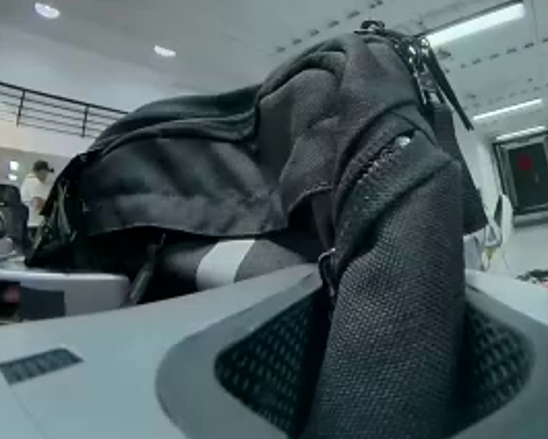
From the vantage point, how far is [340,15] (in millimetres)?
2369

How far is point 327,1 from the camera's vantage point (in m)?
2.18

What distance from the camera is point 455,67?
3.21 metres

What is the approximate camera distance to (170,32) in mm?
2754

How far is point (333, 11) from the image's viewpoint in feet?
7.61

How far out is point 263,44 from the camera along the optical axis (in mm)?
2968

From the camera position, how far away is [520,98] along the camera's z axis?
13.082 feet

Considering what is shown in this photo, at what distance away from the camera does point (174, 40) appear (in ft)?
9.56

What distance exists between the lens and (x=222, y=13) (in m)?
2.45
